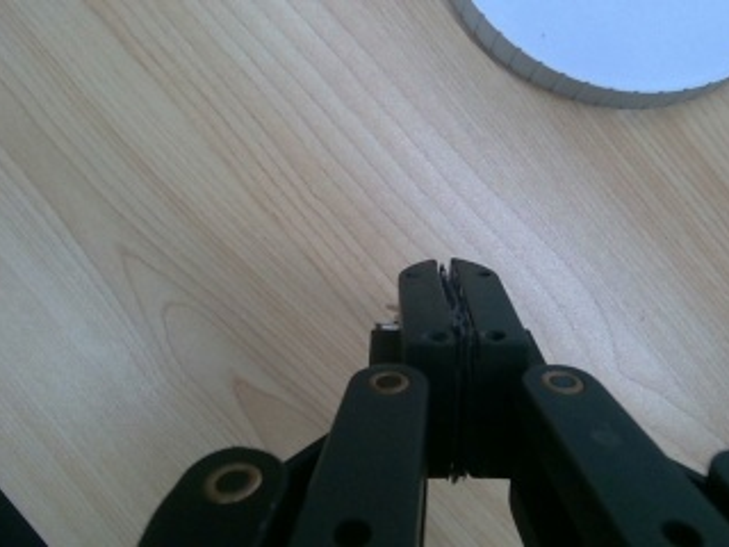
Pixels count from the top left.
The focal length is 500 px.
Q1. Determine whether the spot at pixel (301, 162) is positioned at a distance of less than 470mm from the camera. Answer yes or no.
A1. Yes.

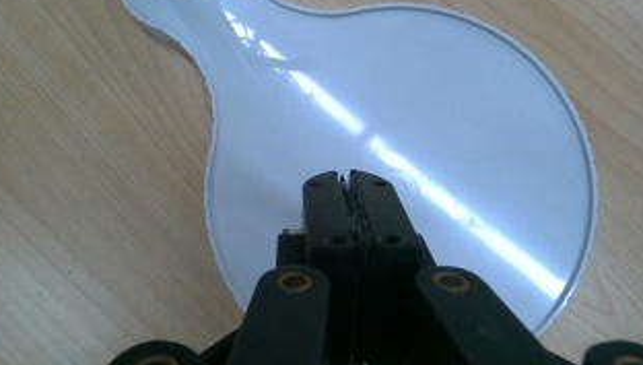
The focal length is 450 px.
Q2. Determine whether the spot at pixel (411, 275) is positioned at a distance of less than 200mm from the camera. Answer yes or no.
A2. Yes.

